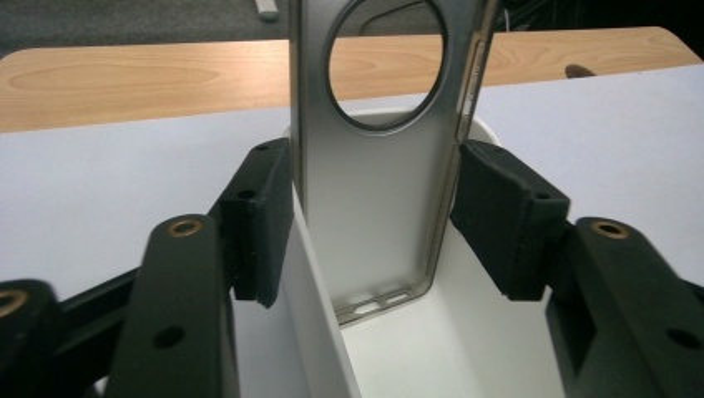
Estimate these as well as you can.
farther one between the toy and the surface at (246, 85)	Not in the image
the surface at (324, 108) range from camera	130 millimeters
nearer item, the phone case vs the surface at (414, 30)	The phone case
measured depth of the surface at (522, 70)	394 millimeters
